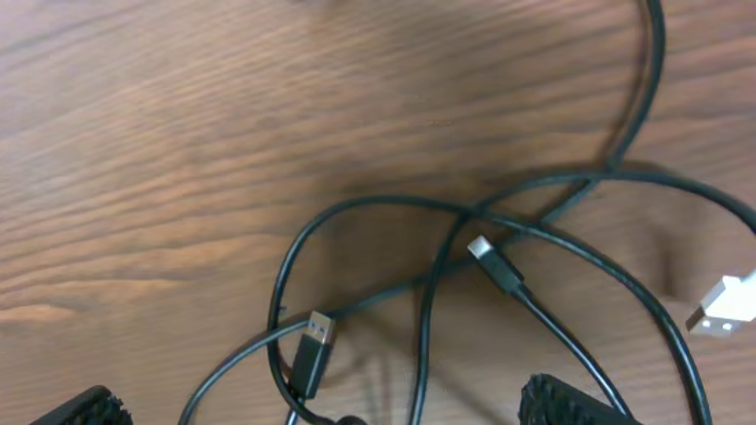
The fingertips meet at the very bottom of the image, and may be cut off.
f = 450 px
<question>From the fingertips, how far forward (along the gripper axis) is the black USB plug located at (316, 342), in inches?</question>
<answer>I'd say 3.8 in.</answer>
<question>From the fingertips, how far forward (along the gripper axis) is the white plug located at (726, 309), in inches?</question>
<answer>I'd say 2.8 in.</answer>
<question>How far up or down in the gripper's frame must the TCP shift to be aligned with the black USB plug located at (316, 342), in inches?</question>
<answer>Shift 2.3 in down.</answer>
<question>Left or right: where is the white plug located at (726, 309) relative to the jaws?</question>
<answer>It's right for the white plug located at (726, 309).</answer>
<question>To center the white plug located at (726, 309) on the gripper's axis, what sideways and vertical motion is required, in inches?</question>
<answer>It's 6.1 in right and 0.9 in down in the gripper's frame.</answer>
